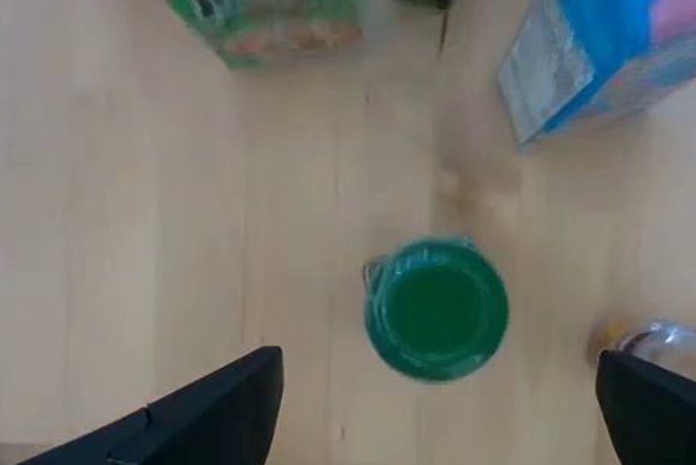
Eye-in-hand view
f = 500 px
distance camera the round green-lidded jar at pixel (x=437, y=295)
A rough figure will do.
about 6 inches

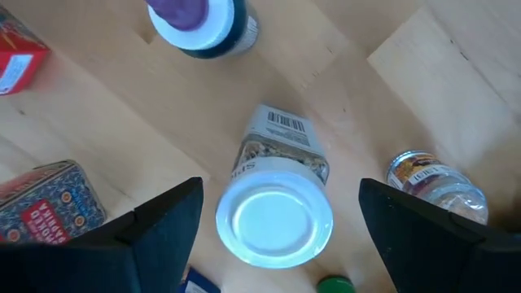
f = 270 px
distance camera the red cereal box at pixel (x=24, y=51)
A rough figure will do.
about 7 inches

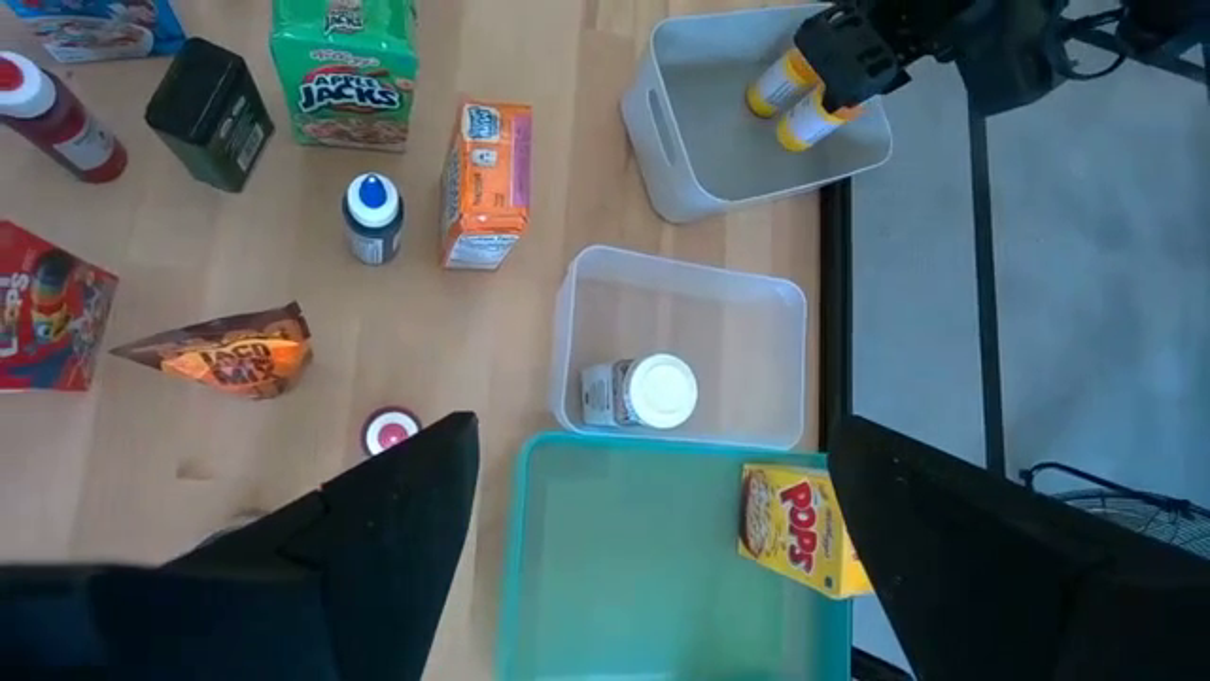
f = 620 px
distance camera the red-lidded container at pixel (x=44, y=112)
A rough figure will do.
about 12 inches

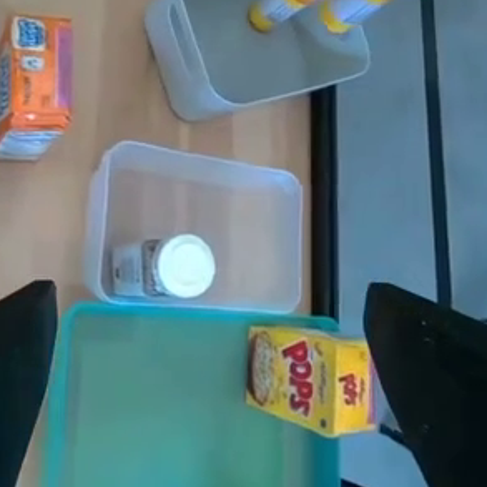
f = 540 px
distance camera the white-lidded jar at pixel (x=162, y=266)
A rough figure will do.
about 15 inches

